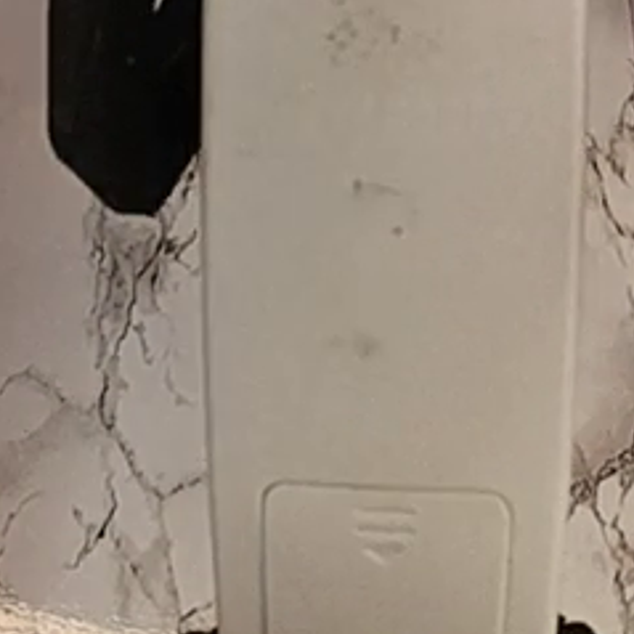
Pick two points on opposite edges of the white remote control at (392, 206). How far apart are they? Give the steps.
Actual size ≈ 3.3 cm
Edge pixels: (205, 206), (579, 206)
Size in pixels = 579 - 205 = 374 px
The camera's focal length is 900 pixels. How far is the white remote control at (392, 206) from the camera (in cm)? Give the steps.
Depth = focal length · actual size / size in pixels = 900 · 3.3 / 374 = 7.9 cm
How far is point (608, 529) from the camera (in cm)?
29.8
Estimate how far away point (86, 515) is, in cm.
27.0
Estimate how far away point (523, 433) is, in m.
0.079
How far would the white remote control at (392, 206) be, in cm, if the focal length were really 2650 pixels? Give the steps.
Depth = focal length · actual size / size in pixels = 2650 · 3.3 / 374 = 23.4 cm
